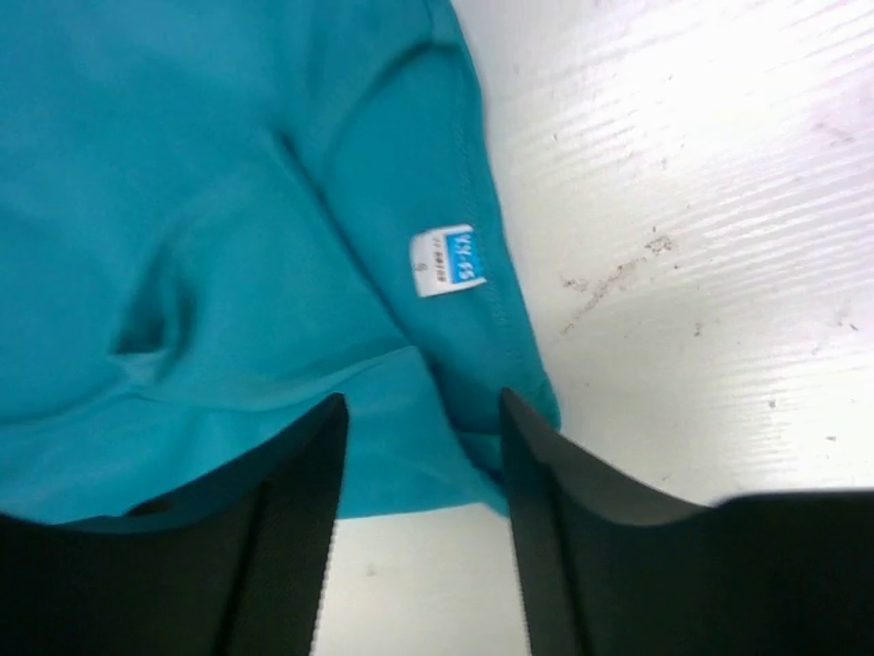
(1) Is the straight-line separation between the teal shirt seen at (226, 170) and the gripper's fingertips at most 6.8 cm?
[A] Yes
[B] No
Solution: [B]
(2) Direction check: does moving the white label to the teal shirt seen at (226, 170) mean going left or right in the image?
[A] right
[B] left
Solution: [B]
